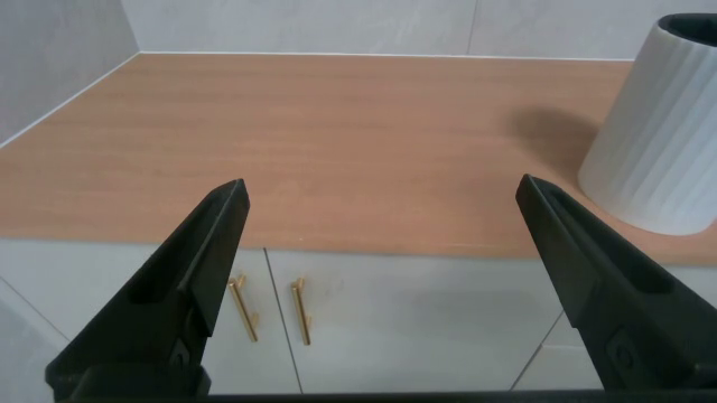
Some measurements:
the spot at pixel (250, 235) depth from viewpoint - 16.2 inches
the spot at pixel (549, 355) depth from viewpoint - 23.8 inches
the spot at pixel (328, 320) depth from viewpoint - 21.4 inches
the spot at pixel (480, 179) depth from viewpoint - 19.4 inches
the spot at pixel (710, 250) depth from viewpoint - 15.9 inches
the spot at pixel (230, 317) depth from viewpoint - 21.8 inches
